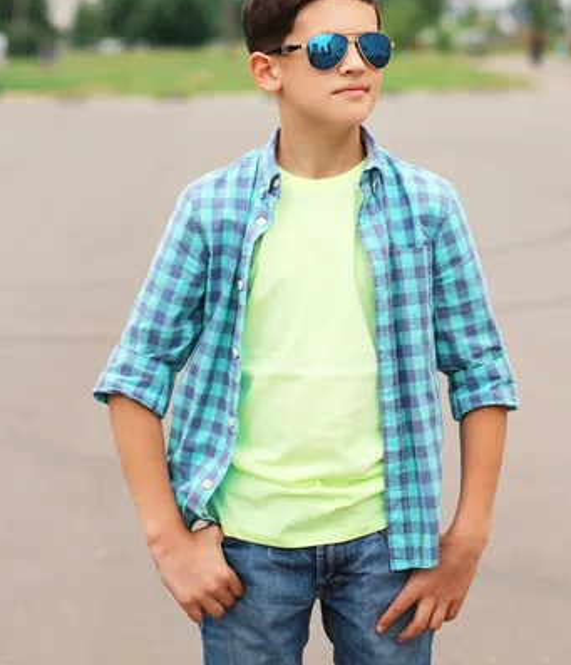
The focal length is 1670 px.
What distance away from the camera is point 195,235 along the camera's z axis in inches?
94.8

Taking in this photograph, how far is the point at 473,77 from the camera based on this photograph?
50819 mm

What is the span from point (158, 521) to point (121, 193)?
45.2 ft

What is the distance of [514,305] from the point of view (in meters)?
9.31

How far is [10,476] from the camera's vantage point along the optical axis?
6.00 metres

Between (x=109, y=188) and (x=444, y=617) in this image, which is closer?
(x=444, y=617)

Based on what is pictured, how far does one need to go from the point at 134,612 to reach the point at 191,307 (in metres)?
2.27

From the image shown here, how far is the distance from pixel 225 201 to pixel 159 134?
22.4 metres

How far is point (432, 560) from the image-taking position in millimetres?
2404

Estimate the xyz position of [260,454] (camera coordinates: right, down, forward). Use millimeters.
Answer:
(-36, 176, 2413)

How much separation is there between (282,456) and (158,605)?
231 cm

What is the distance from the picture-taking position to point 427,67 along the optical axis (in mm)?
65218

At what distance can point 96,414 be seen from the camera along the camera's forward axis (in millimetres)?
6986

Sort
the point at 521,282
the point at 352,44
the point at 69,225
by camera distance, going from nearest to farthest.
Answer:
1. the point at 352,44
2. the point at 521,282
3. the point at 69,225

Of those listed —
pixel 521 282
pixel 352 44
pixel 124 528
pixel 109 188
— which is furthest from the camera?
pixel 109 188

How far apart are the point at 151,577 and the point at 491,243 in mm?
7312

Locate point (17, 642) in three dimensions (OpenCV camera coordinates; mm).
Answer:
(-694, 803, 4366)

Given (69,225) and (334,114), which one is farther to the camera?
(69,225)

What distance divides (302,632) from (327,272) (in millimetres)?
559

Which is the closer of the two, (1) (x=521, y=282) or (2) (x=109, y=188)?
(1) (x=521, y=282)

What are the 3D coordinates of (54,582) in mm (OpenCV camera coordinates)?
(-664, 718, 4840)

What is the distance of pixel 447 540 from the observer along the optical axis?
2.44 metres

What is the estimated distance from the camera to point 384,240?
2371mm
